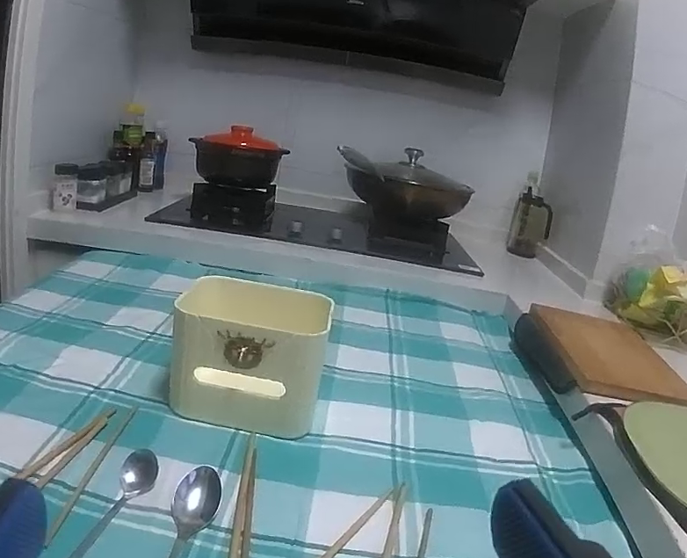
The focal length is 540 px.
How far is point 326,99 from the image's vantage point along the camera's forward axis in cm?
152.3

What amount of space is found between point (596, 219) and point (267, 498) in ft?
3.355

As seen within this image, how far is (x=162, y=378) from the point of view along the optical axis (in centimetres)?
62.2

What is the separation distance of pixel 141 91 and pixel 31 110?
0.600m

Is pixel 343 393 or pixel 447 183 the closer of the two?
pixel 343 393

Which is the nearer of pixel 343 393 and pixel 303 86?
pixel 343 393

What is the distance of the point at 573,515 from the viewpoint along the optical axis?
1.642 ft

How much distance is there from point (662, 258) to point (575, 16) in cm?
77.8

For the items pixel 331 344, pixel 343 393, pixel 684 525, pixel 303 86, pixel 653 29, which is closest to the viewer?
pixel 684 525

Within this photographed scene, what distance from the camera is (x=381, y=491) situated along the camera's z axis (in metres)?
0.500

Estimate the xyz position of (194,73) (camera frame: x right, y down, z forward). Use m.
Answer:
(-0.428, -0.625, 1.497)

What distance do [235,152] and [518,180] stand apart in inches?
33.77

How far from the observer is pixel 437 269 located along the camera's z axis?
1133 millimetres

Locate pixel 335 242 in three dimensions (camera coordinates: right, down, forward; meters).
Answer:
(-0.018, -0.079, 1.190)

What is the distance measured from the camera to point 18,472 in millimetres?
404

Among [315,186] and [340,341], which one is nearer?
[340,341]

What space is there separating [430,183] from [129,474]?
961 millimetres

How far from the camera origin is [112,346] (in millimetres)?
672

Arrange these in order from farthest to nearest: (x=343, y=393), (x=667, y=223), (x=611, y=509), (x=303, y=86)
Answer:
(x=303, y=86), (x=667, y=223), (x=343, y=393), (x=611, y=509)

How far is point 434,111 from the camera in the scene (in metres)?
1.523

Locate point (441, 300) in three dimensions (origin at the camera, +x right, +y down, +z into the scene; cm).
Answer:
(19.6, 4.2, 106.8)

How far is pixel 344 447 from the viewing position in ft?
1.839

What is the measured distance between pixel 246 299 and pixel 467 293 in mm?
561
